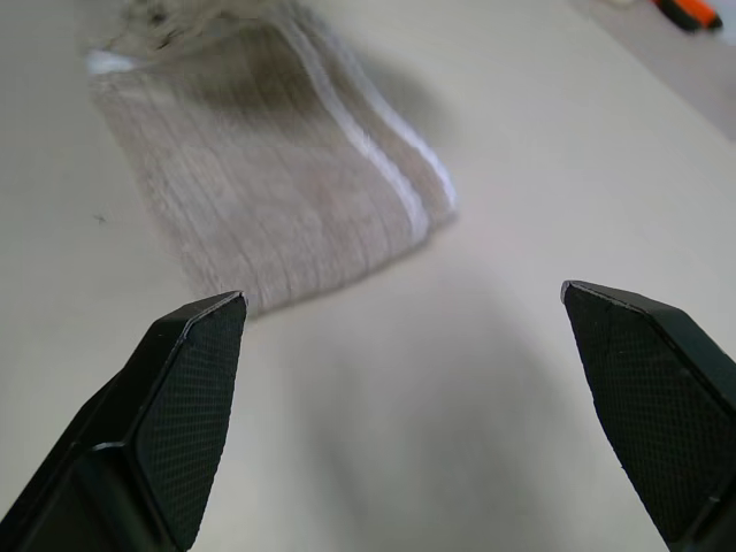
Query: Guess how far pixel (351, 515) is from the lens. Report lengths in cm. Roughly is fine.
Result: approximately 15 centimeters
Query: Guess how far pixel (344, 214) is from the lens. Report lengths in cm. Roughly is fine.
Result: approximately 22 centimeters
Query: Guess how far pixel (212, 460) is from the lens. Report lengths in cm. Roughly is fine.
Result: approximately 8 centimeters
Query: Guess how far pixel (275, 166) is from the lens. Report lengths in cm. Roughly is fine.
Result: approximately 23 centimeters
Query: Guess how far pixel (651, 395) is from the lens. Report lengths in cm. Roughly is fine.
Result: approximately 7 centimeters
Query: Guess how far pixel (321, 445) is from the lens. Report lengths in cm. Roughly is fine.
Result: approximately 16 centimeters
